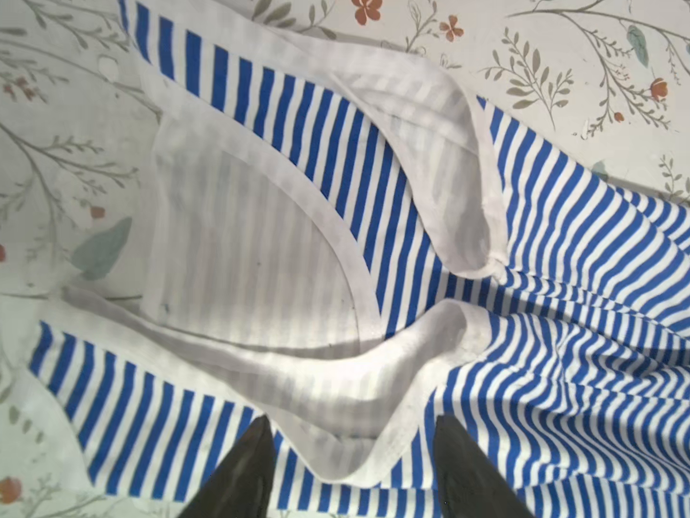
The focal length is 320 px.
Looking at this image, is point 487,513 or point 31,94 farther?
point 31,94

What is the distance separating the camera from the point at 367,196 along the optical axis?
6.42 inches

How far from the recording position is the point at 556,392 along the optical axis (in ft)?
0.563

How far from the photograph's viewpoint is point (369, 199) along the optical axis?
0.163 metres

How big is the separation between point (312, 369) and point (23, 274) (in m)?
0.138

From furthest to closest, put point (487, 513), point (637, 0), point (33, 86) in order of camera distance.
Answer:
point (637, 0), point (33, 86), point (487, 513)

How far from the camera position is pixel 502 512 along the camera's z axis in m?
0.060

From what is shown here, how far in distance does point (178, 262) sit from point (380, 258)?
9.7 centimetres

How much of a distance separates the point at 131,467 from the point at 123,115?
154 mm

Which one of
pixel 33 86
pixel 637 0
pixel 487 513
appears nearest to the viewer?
pixel 487 513

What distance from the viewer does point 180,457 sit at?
161mm

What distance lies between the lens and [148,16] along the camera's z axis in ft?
0.487

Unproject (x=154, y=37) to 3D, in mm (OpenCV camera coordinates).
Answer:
(-87, -96, 150)

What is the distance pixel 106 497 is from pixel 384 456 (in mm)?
135

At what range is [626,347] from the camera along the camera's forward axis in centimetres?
17.6

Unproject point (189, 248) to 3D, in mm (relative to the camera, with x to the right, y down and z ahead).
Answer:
(-74, -5, 157)

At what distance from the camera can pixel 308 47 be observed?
0.512 feet

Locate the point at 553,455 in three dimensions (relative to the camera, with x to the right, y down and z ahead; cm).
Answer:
(10.8, 9.5, 16.3)

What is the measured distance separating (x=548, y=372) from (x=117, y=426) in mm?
216

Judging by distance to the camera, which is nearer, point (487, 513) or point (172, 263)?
point (487, 513)

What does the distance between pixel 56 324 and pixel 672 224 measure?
0.323 m

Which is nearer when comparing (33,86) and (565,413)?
(33,86)

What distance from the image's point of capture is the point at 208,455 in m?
0.161
